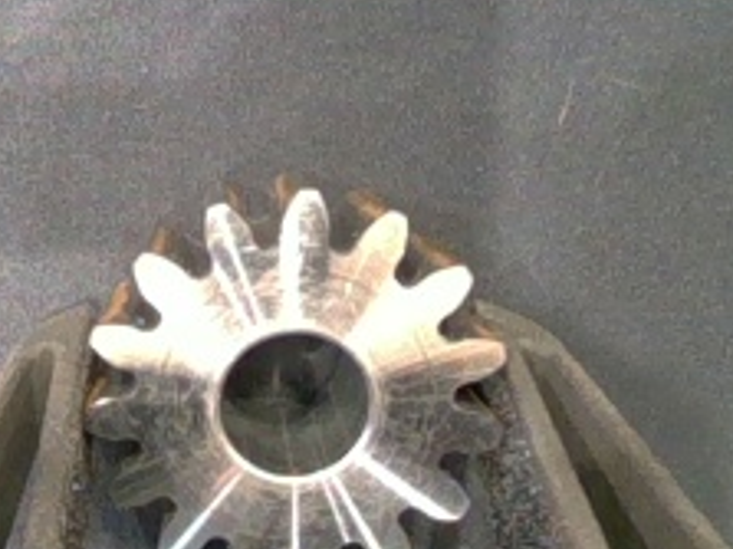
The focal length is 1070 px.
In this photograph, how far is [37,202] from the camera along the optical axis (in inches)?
4.74

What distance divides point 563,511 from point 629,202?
50 millimetres

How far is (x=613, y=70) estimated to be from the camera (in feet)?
0.42

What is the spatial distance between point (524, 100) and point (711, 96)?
0.069 ft

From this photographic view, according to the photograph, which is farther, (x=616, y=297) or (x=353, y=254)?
(x=616, y=297)

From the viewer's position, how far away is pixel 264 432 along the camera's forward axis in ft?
0.36

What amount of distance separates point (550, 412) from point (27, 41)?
69mm

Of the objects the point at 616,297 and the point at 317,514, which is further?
the point at 616,297

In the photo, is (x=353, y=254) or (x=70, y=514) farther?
(x=353, y=254)

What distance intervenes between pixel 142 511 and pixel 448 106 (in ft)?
0.20

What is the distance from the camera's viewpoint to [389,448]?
10.8 centimetres

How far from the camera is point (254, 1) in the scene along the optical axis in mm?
121

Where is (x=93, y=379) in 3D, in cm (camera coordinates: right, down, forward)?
(-2.8, 1.1, 10.7)

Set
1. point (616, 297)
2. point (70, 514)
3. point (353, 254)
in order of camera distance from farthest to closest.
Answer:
1. point (616, 297)
2. point (353, 254)
3. point (70, 514)

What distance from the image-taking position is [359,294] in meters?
0.11

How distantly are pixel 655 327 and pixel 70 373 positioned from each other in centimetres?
7.0

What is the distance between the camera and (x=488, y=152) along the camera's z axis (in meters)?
0.13

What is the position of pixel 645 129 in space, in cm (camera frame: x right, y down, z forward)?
(3.0, -1.6, 13.0)

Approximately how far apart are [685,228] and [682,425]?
0.02 m

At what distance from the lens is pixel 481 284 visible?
130 mm

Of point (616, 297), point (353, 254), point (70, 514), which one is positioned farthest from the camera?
point (616, 297)

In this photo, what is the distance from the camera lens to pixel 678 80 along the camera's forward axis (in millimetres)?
130

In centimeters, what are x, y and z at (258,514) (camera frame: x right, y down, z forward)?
(-1.1, 2.5, 10.8)
